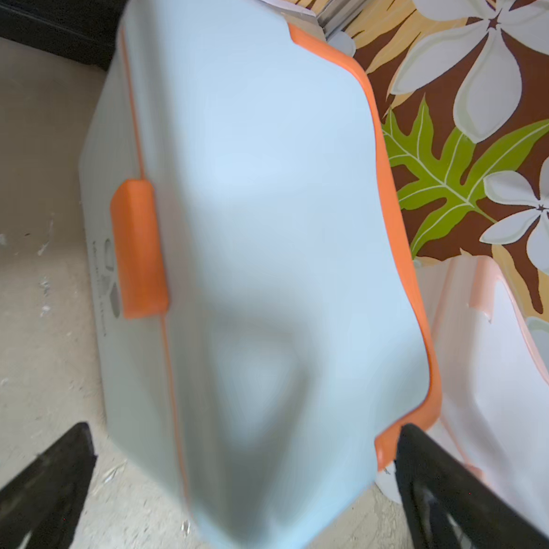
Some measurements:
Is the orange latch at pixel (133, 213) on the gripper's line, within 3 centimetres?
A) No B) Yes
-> A
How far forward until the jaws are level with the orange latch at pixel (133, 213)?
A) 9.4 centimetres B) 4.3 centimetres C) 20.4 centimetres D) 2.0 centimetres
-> B
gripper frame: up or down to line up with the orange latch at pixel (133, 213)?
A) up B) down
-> A
